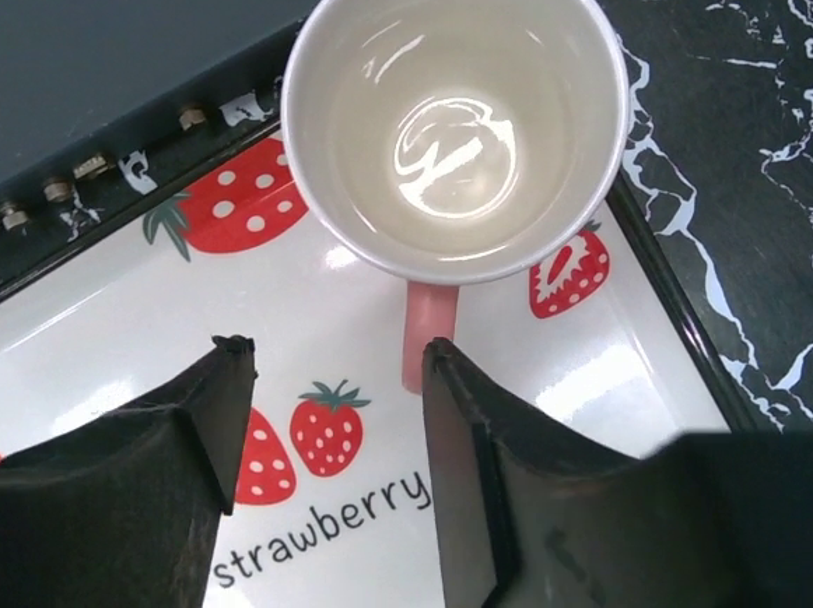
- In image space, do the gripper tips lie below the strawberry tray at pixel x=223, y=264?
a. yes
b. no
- a
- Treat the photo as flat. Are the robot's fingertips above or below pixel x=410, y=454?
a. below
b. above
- b
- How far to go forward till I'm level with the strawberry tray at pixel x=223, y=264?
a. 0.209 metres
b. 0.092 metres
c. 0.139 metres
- b
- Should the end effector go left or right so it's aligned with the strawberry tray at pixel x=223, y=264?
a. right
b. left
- b
